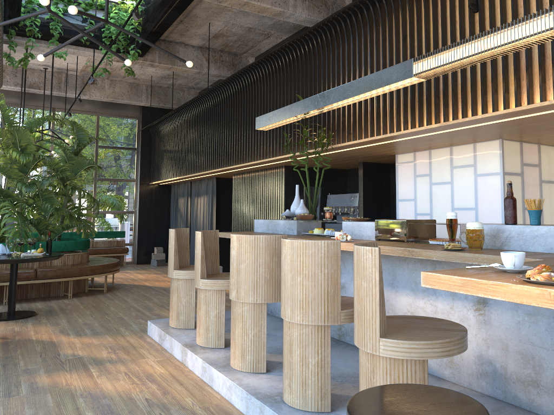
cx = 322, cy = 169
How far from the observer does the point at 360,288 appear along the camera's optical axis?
7.46 ft

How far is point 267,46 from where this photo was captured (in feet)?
30.0

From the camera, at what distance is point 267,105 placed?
23.3ft

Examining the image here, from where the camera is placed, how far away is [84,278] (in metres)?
7.32

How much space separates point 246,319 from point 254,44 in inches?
259

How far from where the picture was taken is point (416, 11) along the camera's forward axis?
4524 mm

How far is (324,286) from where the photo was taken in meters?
2.75

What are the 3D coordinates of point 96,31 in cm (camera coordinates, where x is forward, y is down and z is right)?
(783, -224, -369)

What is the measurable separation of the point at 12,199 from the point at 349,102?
19.5 ft

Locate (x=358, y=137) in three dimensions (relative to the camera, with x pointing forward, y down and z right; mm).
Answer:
(5173, -341, 389)

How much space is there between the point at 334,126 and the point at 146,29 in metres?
3.62

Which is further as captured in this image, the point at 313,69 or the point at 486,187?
the point at 313,69

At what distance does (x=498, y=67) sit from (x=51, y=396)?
4.09m

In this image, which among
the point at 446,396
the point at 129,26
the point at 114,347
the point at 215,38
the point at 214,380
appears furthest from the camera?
the point at 215,38

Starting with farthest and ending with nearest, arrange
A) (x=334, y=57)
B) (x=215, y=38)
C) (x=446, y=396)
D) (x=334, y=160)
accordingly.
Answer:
(x=215, y=38) > (x=334, y=160) > (x=334, y=57) > (x=446, y=396)

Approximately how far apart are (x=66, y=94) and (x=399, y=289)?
9092 mm

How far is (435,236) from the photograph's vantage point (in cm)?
340

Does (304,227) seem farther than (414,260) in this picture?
Yes

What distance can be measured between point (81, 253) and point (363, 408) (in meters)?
7.62

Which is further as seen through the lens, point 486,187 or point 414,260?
point 486,187

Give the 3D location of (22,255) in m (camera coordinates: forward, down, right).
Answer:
(5.95, 1.07, -3.72)

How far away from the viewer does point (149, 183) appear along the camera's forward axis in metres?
12.3

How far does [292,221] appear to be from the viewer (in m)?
5.08
